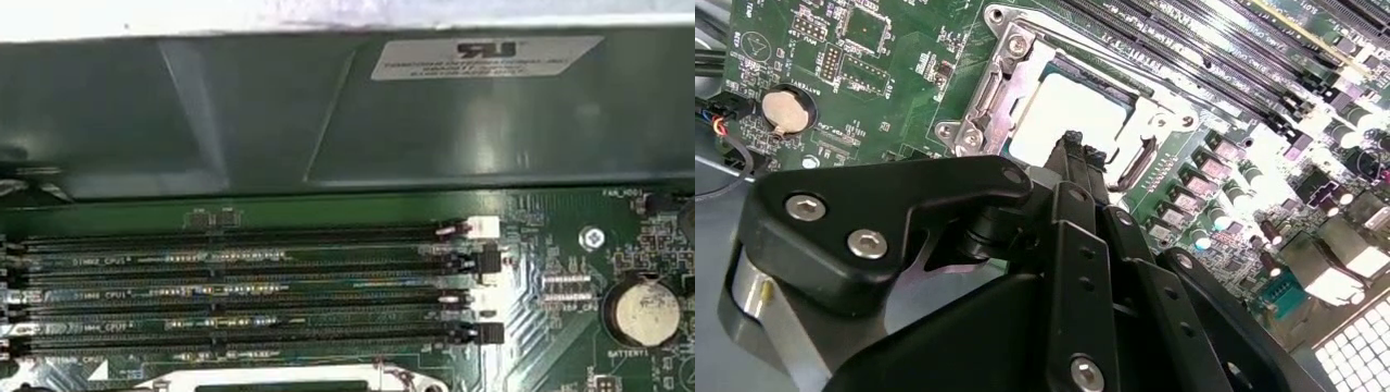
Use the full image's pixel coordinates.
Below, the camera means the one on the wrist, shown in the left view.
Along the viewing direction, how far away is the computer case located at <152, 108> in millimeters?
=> 121 millimetres.
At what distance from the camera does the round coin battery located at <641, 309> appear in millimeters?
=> I'd estimate 200 millimetres.
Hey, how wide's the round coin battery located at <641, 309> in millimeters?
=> Approximately 24 millimetres.
